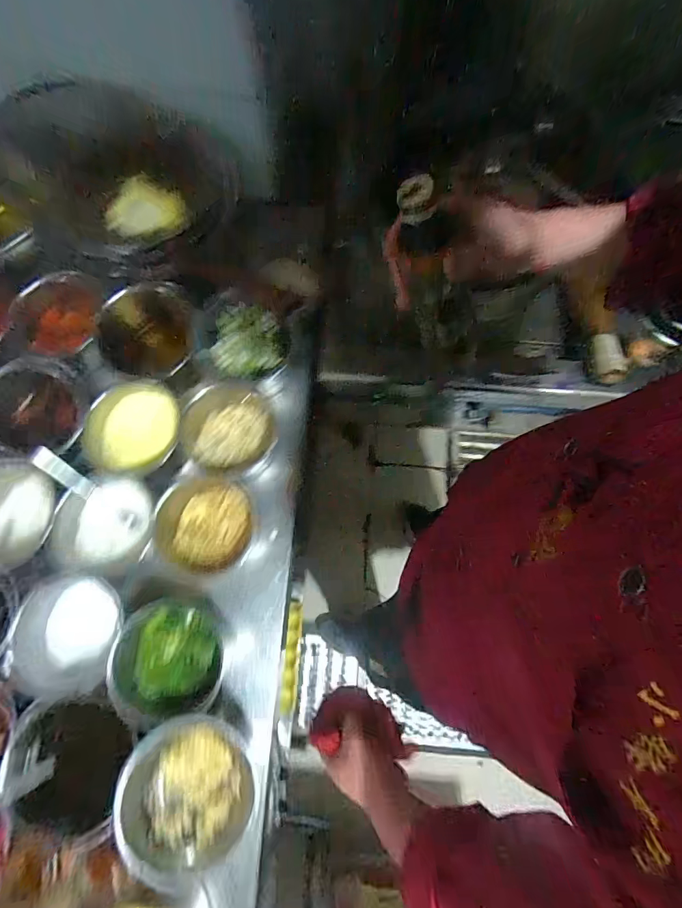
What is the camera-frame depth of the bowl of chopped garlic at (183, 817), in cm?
54.3
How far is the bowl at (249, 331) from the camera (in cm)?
69.6
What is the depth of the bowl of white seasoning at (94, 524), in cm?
64.6
